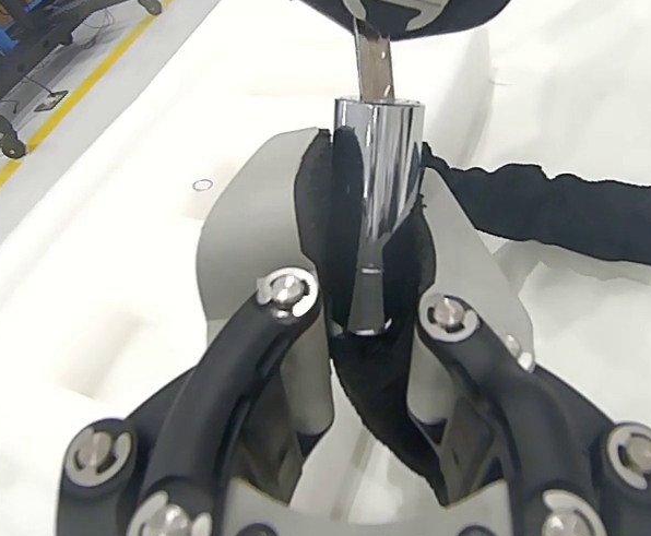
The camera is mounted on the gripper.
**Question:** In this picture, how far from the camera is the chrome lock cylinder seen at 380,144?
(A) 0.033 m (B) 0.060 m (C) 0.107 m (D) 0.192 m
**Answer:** (C)

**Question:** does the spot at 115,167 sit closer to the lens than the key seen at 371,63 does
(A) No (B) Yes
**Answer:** (A)

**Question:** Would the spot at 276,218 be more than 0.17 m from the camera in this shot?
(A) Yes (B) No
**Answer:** (B)

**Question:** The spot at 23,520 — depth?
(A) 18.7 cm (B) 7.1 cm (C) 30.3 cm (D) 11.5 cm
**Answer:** (A)

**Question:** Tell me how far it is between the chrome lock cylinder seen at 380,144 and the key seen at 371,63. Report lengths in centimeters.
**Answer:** 1.7 cm

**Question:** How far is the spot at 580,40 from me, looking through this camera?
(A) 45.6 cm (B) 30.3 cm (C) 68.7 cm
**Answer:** (B)

